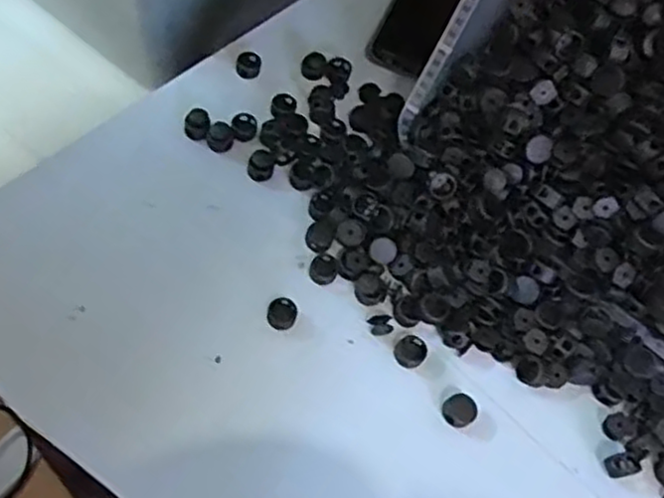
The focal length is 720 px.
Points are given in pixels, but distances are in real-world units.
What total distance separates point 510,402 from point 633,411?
2.61 inches

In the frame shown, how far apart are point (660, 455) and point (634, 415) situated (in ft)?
0.08

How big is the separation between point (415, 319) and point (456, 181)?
87mm

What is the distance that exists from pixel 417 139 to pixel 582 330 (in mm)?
147

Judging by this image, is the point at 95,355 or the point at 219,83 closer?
the point at 95,355

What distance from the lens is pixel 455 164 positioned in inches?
17.39

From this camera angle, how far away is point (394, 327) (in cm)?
42.2

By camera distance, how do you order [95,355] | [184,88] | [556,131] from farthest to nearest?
[184,88]
[556,131]
[95,355]

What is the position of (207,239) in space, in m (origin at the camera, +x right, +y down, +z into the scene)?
(-0.078, -0.006, 0.440)

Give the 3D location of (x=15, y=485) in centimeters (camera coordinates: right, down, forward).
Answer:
(-33.5, 25.0, 73.8)

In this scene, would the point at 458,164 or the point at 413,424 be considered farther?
the point at 458,164

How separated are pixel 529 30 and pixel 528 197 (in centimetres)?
9.8

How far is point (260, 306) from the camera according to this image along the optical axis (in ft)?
1.38

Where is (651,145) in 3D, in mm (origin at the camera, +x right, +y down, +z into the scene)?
(170, -56, 405)

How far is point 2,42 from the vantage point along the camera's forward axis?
57.3cm

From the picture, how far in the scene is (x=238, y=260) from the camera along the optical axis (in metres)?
0.43

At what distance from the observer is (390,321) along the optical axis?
42.5cm

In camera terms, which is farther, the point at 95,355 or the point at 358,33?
the point at 358,33

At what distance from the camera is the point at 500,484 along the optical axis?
0.39 meters

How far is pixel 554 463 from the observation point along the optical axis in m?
0.40

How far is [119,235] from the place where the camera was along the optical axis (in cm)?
42.8

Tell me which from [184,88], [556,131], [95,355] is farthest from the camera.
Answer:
[184,88]

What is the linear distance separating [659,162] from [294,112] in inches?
8.66
